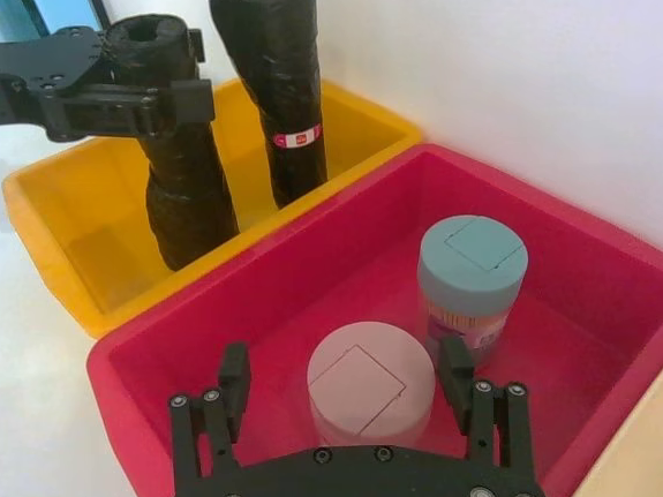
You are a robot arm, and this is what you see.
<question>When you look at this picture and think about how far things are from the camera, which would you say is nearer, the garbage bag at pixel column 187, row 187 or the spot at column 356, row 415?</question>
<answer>The spot at column 356, row 415</answer>
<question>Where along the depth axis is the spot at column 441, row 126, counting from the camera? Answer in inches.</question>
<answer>12.1 inches</answer>
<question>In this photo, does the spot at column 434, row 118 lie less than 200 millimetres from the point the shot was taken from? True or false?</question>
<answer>False</answer>
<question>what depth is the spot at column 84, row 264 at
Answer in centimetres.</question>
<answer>34.0 centimetres</answer>
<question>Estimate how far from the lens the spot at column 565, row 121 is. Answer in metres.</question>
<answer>0.238 metres</answer>
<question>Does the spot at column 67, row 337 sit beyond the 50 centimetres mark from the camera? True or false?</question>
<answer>False</answer>
